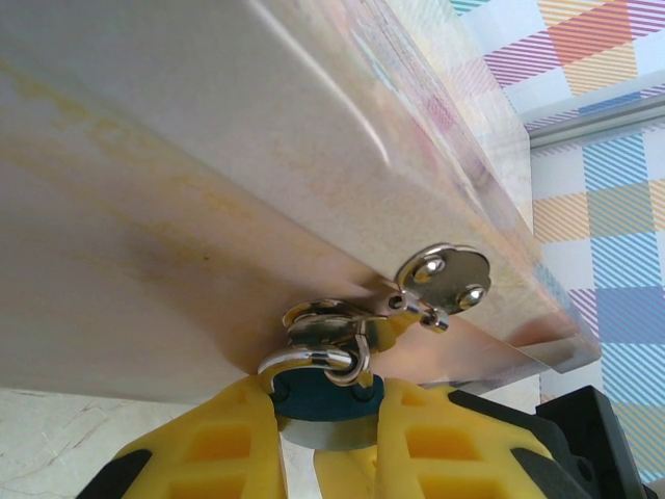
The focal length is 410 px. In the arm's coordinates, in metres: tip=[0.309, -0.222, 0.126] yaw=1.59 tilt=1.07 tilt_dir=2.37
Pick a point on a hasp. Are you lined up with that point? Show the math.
Hasp: at (447, 279)
Where the gripper would land if lowered straight down: (330, 405)
Error right in the picture ≈ -0.009 m, ignoring height (the point only appears right of the landing spot because of the viewpoint)
Error up in the picture ≈ 0.024 m
Picture right, in the arm's axes = (cos(yaw), sin(yaw)) = (cos(1.59), sin(1.59)) = (-0.019, 1.000)
Picture up, in the arm's axes = (-sin(yaw), cos(yaw)) = (-1.000, -0.019)
Move = error right · picture right + error up · picture up = -0.009 · (-0.019, 1.000) + 0.024 · (-1.000, -0.019) = (-0.024, -0.009) m
New position = tip + move = (0.309, -0.222) + (-0.024, -0.009) = (0.285, -0.231) m
Distance to move = √((-0.024)² + (-0.009)²) = 0.026 m
Lined up (within 0.02 m)? 0.026 ≥ 0.02, so no
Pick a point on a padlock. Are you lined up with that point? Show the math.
Padlock: at (322, 398)
Where the gripper would land if lowered straight down: (330, 405)
Error right in the picture ≈ -0.012 m
Error up in the picture ≈ 0.003 m
Picture right, in the arm's axes = (cos(yaw), sin(yaw)) = (cos(1.59), sin(1.59)) = (-0.019, 1.000)
Picture up, in the arm's axes = (-sin(yaw), cos(yaw)) = (-1.000, -0.019)
Move = error right · picture right + error up · picture up = -0.012 · (-0.019, 1.000) + 0.003 · (-1.000, -0.019) = (-0.003, -0.012) m
New position = tip + move = (0.309, -0.222) + (-0.003, -0.012) = (0.306, -0.234) m
Distance to move = √((-0.003)² + (-0.012)²) = 0.012 m
Lined up (within 0.02 m)? 0.012 < 0.02, so yes
